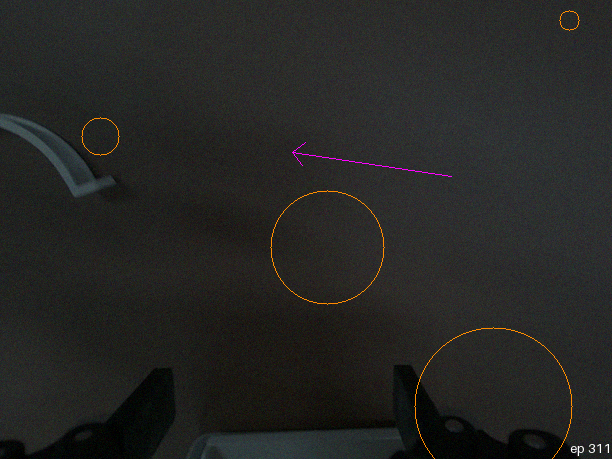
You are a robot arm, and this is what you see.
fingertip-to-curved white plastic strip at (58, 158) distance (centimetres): 26.0
